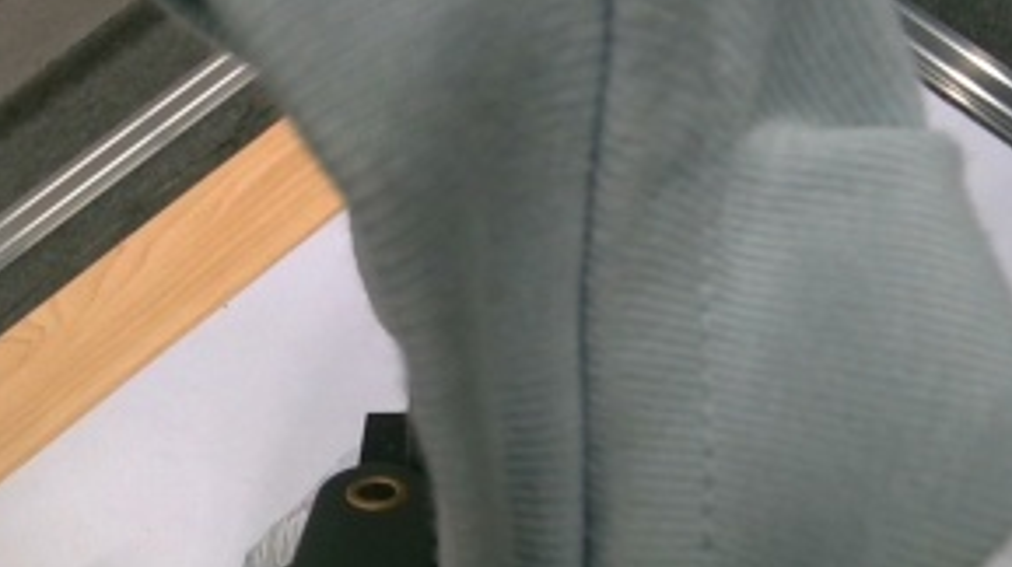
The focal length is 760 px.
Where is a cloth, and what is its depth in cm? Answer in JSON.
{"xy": [747, 411], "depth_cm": 5.9}
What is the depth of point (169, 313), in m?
0.480
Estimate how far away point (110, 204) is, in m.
1.199
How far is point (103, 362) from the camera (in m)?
0.475
